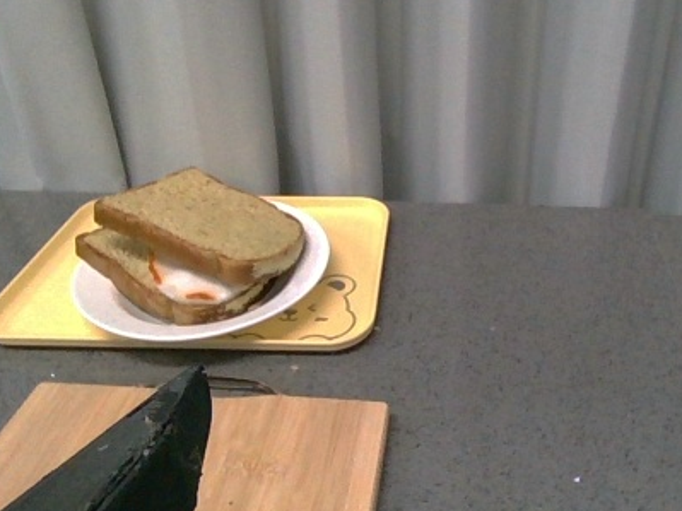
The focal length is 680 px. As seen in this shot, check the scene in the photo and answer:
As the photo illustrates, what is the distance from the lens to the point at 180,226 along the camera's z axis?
542mm

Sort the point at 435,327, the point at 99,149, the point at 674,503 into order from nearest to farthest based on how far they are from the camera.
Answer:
the point at 674,503 → the point at 435,327 → the point at 99,149

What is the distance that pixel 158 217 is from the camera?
21.54 inches

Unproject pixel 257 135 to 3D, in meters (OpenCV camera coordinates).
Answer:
(-0.084, -0.123, 0.709)

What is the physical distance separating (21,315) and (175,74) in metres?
0.256

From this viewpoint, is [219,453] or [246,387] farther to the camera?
[246,387]

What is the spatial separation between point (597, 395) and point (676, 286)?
0.537 ft

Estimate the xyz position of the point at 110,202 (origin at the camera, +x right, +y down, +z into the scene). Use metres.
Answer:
(-0.182, -0.043, 0.563)

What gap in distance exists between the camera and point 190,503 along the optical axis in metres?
0.096

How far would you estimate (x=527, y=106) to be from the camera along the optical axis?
686 millimetres

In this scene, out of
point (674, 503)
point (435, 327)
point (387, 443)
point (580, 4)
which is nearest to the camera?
point (674, 503)

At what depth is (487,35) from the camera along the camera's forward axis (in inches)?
24.73

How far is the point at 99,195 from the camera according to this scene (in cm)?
75.3

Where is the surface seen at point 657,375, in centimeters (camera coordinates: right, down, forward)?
(22.7, 8.6, 46.9)

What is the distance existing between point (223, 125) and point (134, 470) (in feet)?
2.091

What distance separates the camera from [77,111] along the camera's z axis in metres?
0.704

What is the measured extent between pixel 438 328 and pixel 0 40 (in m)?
0.482

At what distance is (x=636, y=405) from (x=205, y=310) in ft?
1.030

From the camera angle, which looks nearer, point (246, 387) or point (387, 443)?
point (387, 443)

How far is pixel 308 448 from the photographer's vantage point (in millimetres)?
422

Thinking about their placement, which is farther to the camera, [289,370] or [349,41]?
[349,41]

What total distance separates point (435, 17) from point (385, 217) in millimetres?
199

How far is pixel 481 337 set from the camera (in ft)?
1.705
